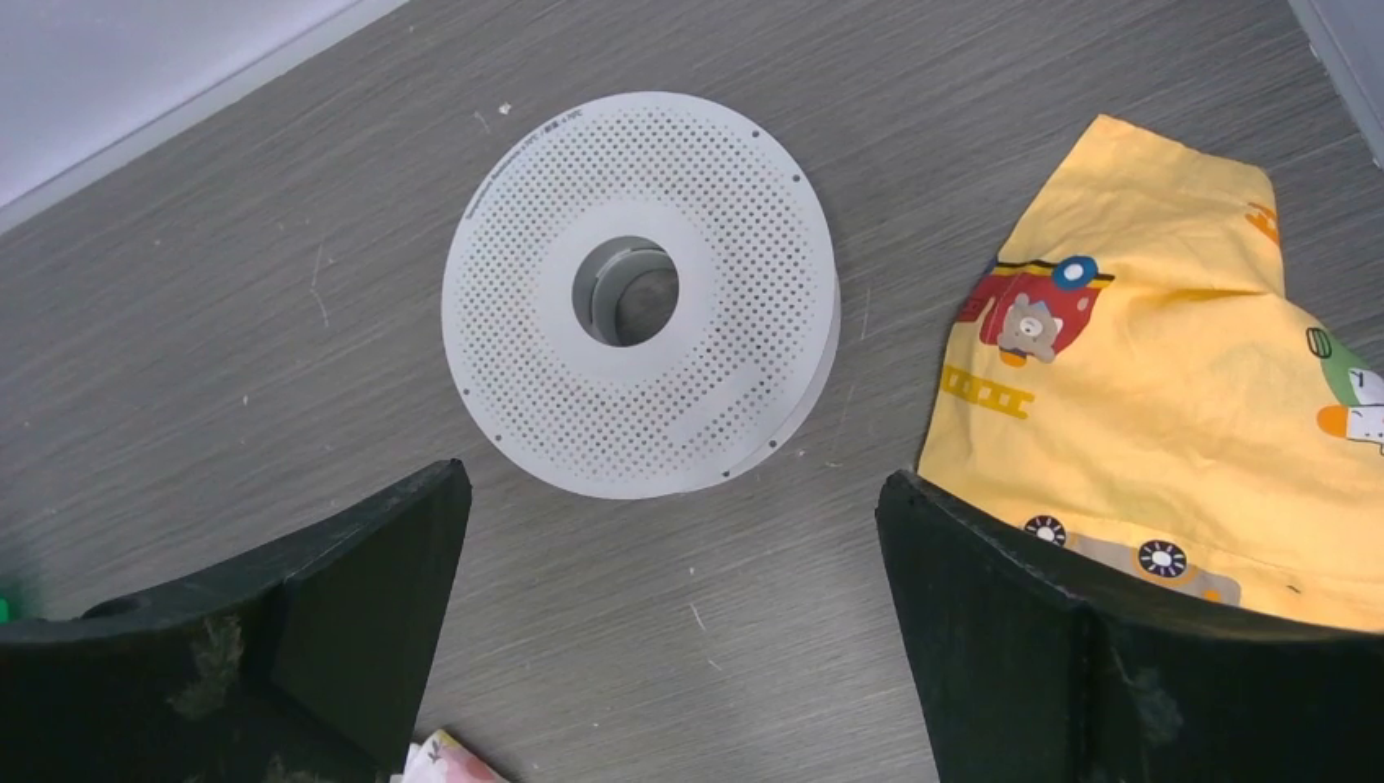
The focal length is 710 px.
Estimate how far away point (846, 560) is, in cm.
36.7
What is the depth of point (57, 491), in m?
0.511
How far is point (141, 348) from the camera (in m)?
0.503
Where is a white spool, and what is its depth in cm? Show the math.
Pixel: (647, 183)
Opposite edges: (610, 98), (666, 494)
Apparent size = √((666 − 610)² + (494 − 98)²) = 400 px
Real size ≈ 19.7 cm
Depth = focal length × real size / apparent size = 710 × 19.7 / 400 = 35.0 cm
